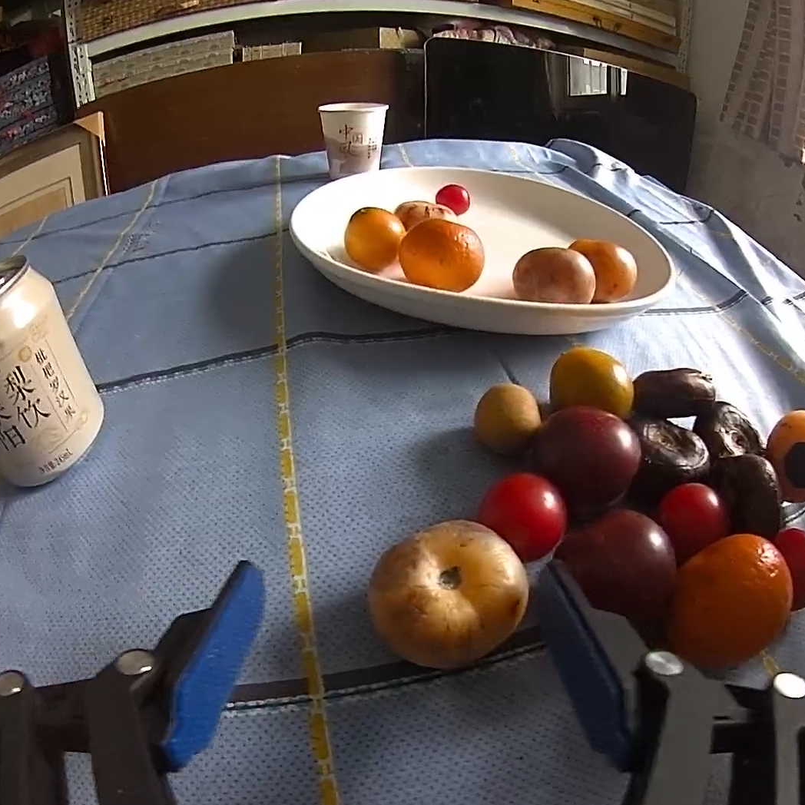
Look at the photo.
[INFO] closer: the white drink can near (18, 382) or the paper cup near (352, 137): white drink can
[INFO] the tan round fruit near (448, 594) breadth (cm): 4
[INFO] sensor-to-white oval plate near (559, 198) distance (cm): 35
